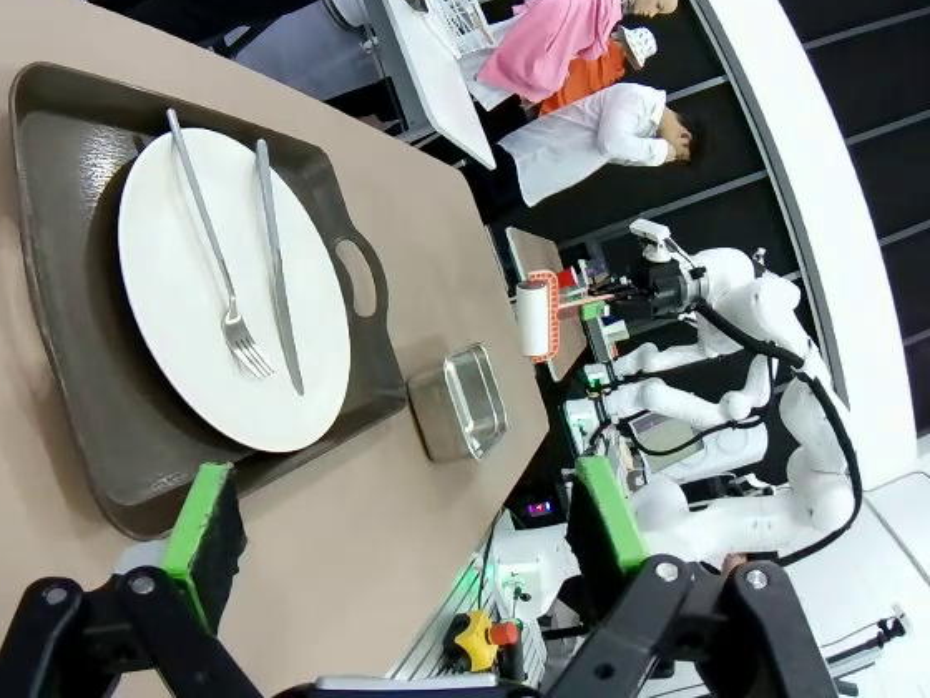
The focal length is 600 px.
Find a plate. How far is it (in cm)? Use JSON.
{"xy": [173, 316], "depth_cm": 37.1}
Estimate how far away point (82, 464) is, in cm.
27.1
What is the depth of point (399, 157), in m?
0.938
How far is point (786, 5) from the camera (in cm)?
371.2
